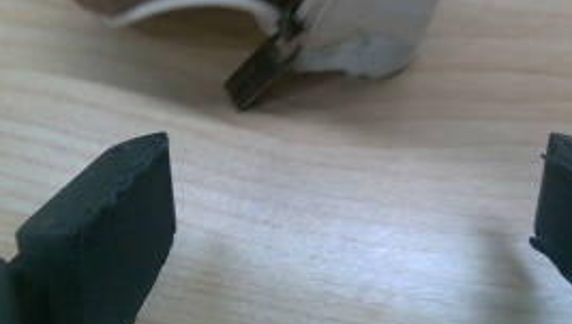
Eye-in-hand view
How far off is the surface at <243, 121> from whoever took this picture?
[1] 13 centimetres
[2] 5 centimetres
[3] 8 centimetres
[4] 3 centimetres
1
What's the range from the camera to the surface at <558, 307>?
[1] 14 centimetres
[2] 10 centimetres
2
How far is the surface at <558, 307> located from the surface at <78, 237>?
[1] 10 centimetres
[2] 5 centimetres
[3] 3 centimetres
1
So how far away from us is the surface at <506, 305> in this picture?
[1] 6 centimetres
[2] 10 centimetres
2
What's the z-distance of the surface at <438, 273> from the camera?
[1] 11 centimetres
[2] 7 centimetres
1
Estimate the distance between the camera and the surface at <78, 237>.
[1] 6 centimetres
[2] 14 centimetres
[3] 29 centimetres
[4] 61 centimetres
1
